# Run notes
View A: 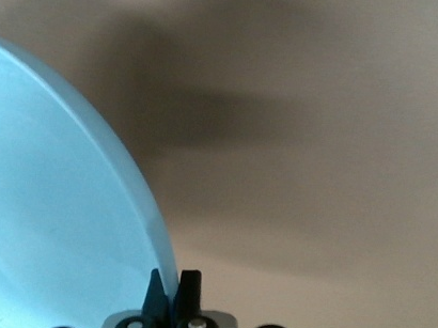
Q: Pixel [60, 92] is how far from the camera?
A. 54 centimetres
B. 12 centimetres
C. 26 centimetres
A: B
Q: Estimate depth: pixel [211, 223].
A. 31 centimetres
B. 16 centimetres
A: A
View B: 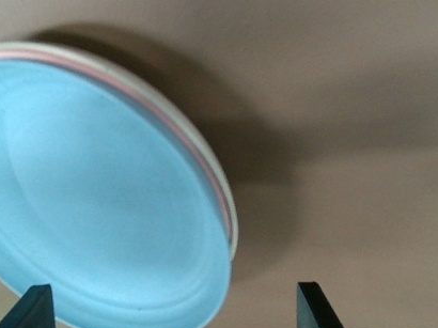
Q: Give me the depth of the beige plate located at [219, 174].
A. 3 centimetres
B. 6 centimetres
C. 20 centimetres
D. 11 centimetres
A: C
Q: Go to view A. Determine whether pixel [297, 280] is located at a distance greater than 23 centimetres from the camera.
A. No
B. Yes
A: B
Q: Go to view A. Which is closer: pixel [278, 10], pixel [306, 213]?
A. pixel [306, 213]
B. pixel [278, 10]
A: B
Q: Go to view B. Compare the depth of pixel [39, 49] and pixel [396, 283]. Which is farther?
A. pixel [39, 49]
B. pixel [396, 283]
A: B
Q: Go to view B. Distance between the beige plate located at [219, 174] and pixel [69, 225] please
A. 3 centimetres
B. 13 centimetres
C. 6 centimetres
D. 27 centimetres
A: B
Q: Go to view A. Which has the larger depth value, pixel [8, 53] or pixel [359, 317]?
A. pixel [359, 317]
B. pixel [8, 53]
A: A
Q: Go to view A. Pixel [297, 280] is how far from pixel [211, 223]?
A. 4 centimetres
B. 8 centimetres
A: B
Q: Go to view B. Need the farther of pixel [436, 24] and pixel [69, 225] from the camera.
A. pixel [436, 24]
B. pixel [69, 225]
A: B
